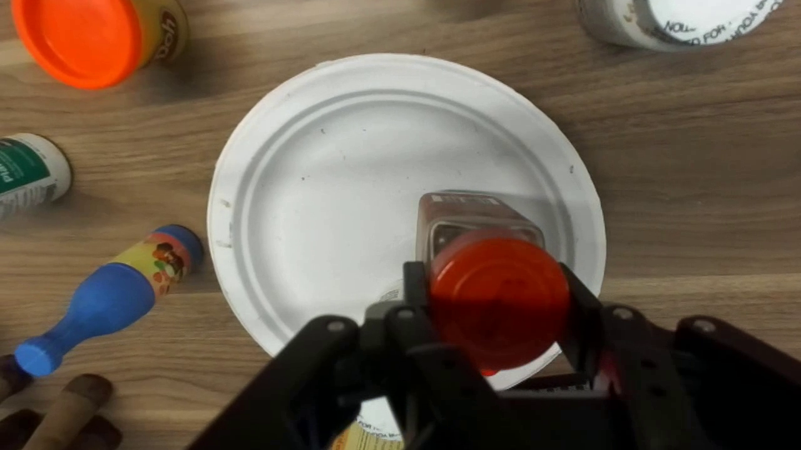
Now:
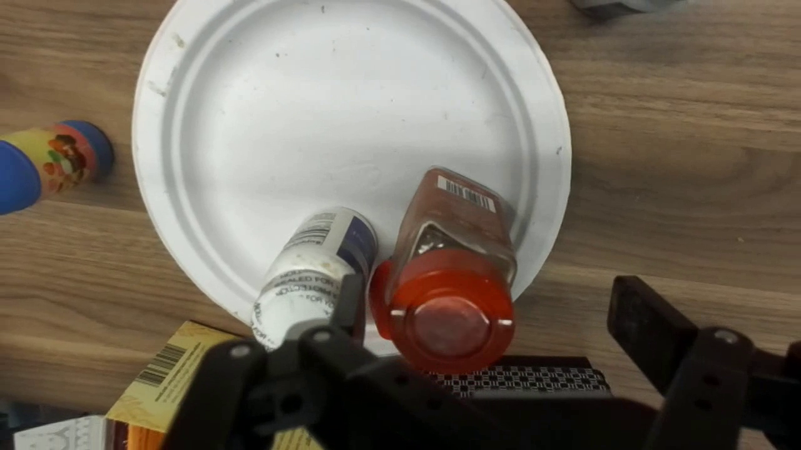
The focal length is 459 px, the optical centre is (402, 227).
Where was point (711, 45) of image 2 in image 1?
[749, 46]
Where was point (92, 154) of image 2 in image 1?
[186, 253]
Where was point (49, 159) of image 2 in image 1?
[156, 269]
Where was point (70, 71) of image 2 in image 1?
[156, 185]
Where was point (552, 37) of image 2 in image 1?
[582, 71]
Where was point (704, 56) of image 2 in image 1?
[743, 57]
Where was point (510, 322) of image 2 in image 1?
moved
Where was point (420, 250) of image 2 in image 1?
moved
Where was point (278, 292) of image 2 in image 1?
hidden
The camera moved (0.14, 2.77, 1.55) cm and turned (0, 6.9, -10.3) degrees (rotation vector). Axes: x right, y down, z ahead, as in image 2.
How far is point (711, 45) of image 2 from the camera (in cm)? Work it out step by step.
Match in image 1: (749, 46)
Lens distortion: small
With the camera's turn undone = (749, 46) rotated by (0, -6.9, 10.3) degrees = (693, 116)
Disparity in y = 116 − 45 = 71 px
Pixels from centre = 116 − 227 = -111 px
Depth = (focal length × move down − pixels from centre × move ahead) ÷ disparity = (459 × 2.77 − (-111) × 1.55) ÷ 71 = (1271.43 − (-172.05)) ÷ 71 = 1443.48 ÷ 71 = 20.3 cm
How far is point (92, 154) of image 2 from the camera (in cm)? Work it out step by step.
Match in image 1: (186, 253)
Lens distortion: small
With the camera's turn undone = (186, 253) rotated by (0, -6.9, 10.3) degrees = (113, 208)
Disparity in y = 208 − 154 = 54 px
Pixels from centre = 208 − 227 = -19 px
Depth = (focal length × move down − pixels from centre × move ahead) ÷ disparity = (459 × 2.77 − (-19) × 1.55) ÷ 54 = (1271.43 − (-29.45)) ÷ 54 = 1300.88 ÷ 54 = 24.1 cm
